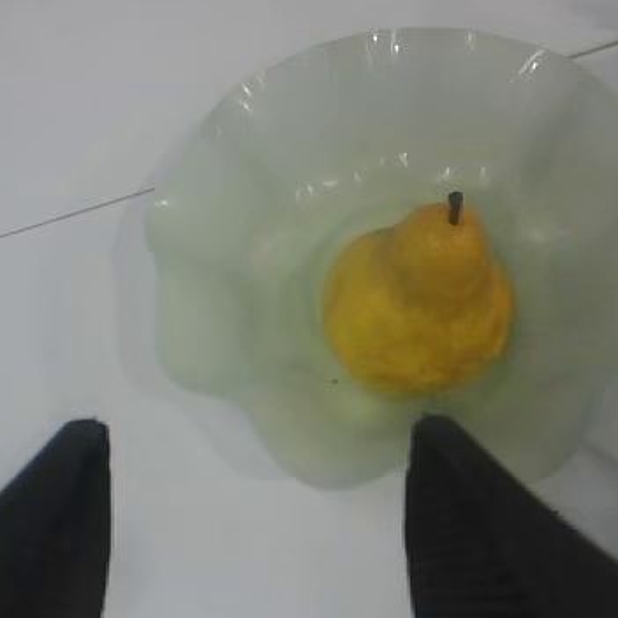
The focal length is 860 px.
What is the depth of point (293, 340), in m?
0.390
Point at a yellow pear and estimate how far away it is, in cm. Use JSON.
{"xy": [418, 305], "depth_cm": 31.9}
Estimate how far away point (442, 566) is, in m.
0.101
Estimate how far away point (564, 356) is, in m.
0.346
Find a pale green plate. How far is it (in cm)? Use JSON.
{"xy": [363, 129], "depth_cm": 42.0}
